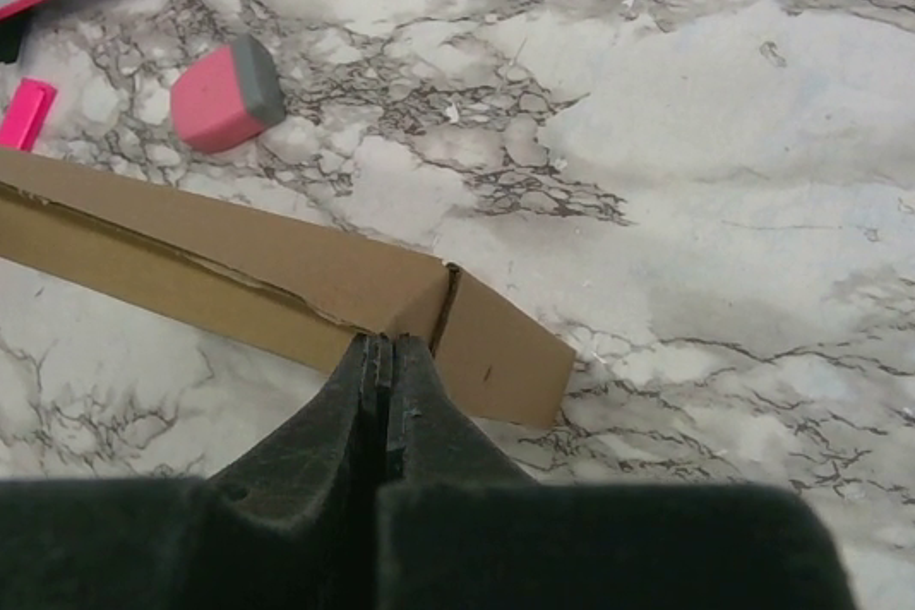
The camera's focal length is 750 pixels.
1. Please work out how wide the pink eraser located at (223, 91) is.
5.6 centimetres.
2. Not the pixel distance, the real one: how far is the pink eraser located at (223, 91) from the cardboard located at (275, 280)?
21.0 centimetres.
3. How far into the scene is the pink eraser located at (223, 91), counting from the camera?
34.9 centimetres.
